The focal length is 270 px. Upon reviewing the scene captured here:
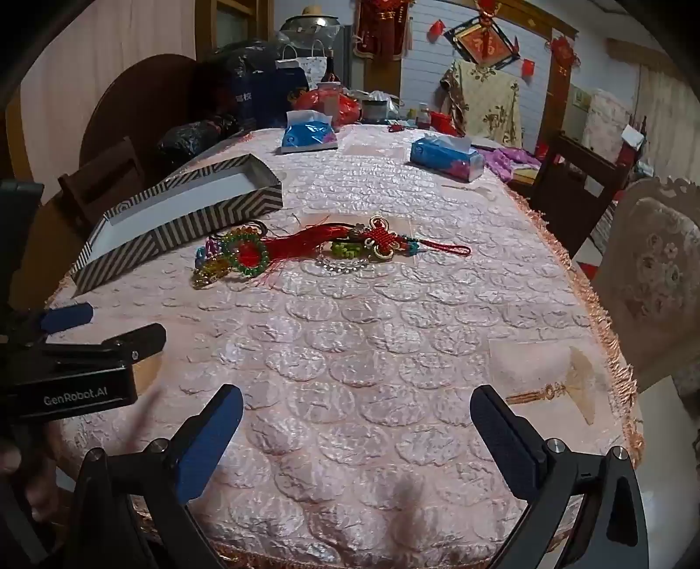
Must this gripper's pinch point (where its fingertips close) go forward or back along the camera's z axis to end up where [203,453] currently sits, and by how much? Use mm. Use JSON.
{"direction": "back", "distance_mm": 59}

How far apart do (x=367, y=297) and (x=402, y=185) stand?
263 mm

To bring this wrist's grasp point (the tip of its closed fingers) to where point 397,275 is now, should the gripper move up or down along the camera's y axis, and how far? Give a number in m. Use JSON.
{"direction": "up", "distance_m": 0.068}

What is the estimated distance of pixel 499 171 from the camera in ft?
5.138

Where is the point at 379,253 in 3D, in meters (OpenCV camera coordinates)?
(0.026, -0.055, 0.258)

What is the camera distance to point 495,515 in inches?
4.25

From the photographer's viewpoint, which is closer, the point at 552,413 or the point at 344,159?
the point at 552,413

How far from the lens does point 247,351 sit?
0.621 ft

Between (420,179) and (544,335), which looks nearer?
(544,335)

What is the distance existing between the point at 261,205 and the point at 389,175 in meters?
0.238

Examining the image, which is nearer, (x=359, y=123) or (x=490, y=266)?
(x=490, y=266)

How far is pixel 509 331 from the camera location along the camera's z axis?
203 mm

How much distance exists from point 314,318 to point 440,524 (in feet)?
0.563

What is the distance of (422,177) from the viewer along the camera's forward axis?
17.08 inches

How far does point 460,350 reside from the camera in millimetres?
191

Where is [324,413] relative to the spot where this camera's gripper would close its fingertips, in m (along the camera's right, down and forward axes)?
(-0.019, 0.028, 0.031)

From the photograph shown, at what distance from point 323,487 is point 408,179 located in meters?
0.453

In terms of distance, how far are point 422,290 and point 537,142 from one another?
11.924 feet

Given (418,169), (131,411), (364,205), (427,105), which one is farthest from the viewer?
(427,105)

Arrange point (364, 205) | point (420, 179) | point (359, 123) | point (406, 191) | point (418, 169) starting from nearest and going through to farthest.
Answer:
point (364, 205) → point (406, 191) → point (420, 179) → point (418, 169) → point (359, 123)

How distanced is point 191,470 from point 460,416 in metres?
0.155

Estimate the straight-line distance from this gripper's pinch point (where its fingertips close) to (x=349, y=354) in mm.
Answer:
61

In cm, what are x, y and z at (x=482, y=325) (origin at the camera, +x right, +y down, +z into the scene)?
(10.8, 1.3, 20.7)

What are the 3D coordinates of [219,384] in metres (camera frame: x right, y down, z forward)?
(-0.094, 0.053, 0.169)

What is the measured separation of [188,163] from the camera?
23.98 inches

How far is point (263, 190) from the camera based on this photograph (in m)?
0.301

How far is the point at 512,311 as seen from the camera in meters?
0.217
